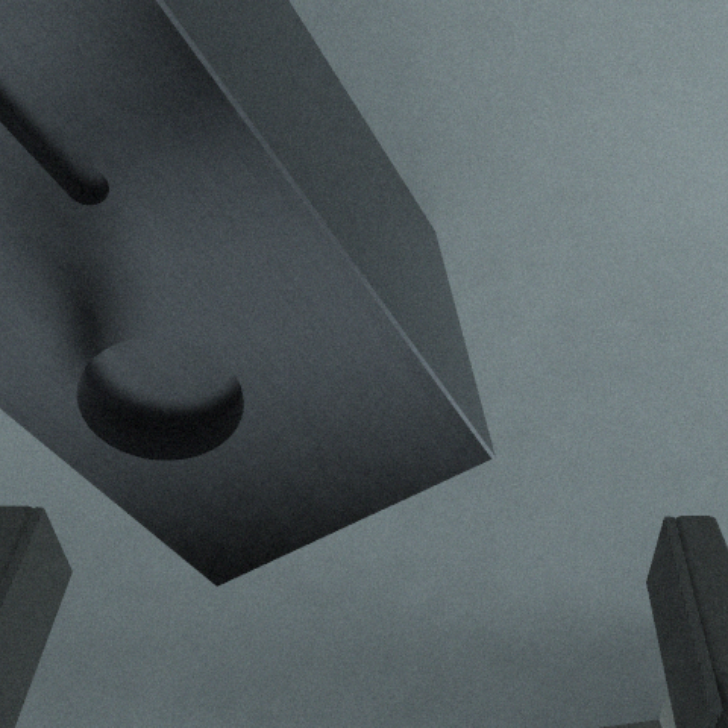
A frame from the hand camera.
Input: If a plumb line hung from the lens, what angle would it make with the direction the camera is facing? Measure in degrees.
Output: about 39 deg
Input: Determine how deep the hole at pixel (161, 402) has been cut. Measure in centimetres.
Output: about 0.6 centimetres
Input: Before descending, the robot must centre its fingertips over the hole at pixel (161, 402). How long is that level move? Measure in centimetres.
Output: about 2.5 centimetres
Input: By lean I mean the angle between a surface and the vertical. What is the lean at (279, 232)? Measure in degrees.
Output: about 90 deg
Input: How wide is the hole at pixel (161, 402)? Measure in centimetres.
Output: about 2.3 centimetres
